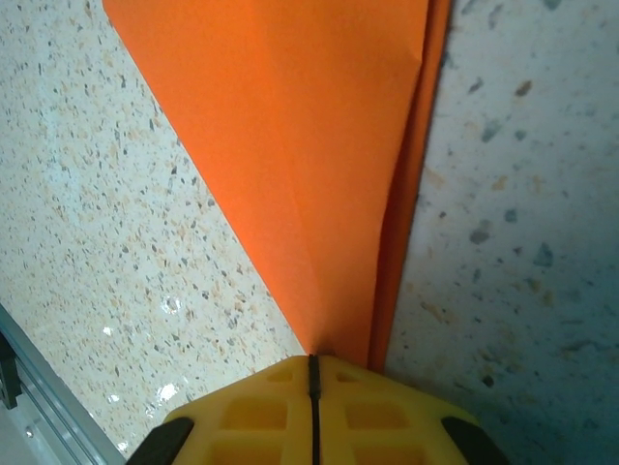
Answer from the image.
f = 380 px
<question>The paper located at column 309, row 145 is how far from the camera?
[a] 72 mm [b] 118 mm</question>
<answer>a</answer>
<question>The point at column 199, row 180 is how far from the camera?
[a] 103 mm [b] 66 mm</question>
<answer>a</answer>
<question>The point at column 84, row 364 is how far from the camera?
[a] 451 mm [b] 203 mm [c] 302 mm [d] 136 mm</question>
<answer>b</answer>
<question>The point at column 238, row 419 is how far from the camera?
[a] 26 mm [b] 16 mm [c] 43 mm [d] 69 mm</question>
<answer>d</answer>
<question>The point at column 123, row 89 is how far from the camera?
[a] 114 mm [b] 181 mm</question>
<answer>a</answer>
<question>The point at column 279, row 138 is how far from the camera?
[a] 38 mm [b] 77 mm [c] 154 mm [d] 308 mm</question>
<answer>b</answer>
